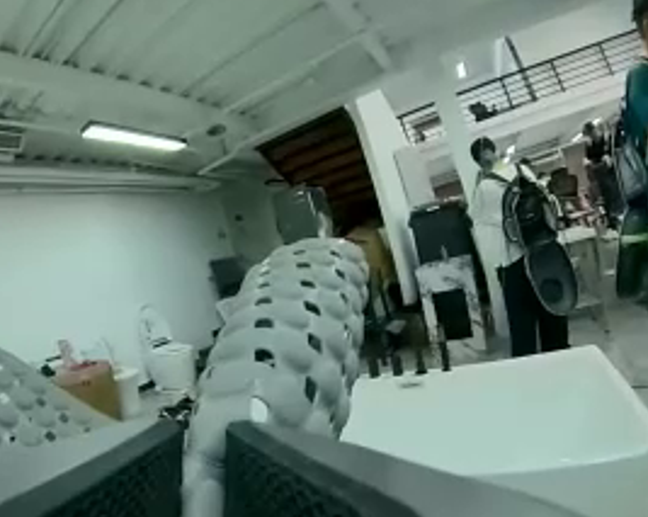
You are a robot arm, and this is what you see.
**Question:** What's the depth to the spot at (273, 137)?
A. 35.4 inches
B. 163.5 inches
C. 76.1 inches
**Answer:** B

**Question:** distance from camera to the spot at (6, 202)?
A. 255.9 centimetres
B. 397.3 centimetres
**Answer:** A

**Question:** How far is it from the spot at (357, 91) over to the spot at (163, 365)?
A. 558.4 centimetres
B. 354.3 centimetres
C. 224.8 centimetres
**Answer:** B

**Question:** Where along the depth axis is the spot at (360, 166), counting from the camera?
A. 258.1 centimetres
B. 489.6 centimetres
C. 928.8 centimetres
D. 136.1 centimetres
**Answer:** B

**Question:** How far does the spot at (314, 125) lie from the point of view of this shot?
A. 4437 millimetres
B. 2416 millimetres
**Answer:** A

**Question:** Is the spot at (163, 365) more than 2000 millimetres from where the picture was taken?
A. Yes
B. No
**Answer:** A

